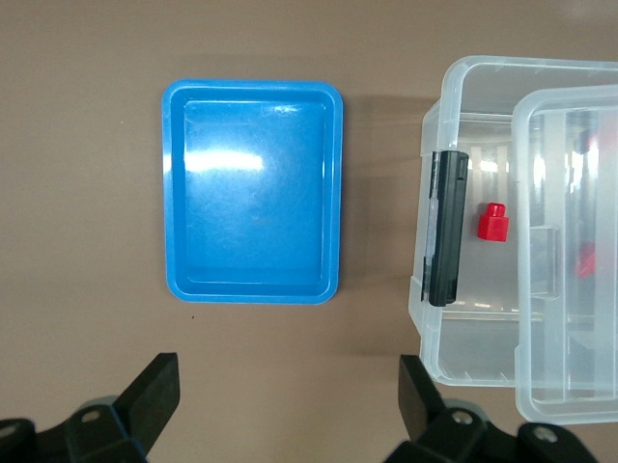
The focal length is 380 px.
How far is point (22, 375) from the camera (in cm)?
62.2
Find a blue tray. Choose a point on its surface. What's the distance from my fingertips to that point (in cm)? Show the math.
Where the fingertips would meet: pixel (288, 377), depth ≈ 16.4 cm
Blue tray: pixel (252, 149), depth ≈ 57.6 cm
Ahead = object depth − fingertip depth = 57.6 − 16.4 = 41.2 cm
Right of the fingertips ≈ -8.1 cm
Down from the fingertips ≈ -19.6 cm
Distance = √(ahead² + right² + down²) = √(41.2² + (-8.1)² + (-19.6)²) = 46.3 cm
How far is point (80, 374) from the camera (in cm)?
62.4
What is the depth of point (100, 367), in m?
0.623
